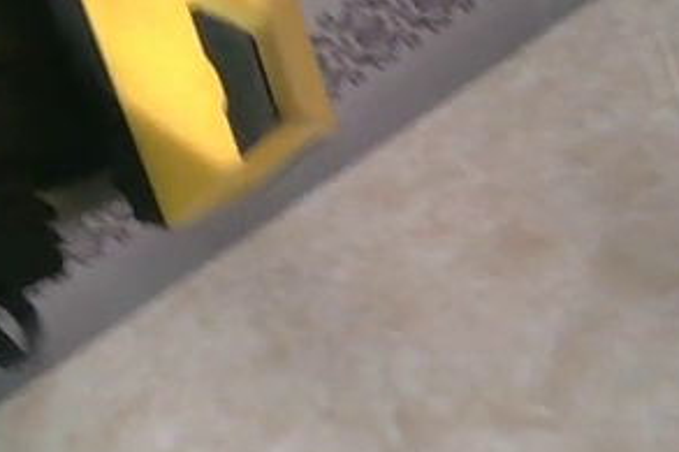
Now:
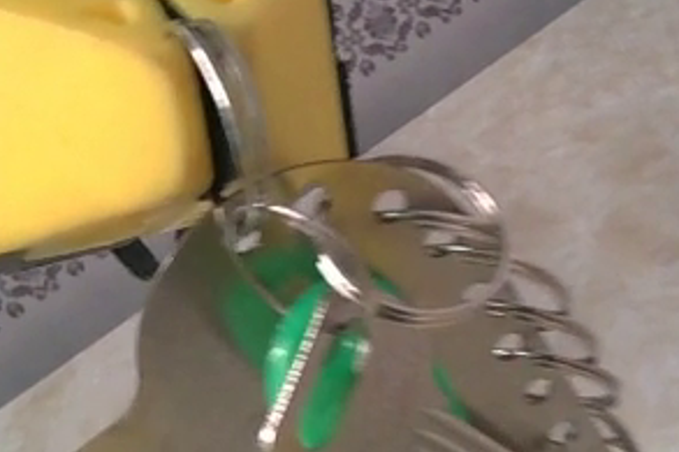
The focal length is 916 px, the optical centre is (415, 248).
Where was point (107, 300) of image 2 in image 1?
[91, 308]
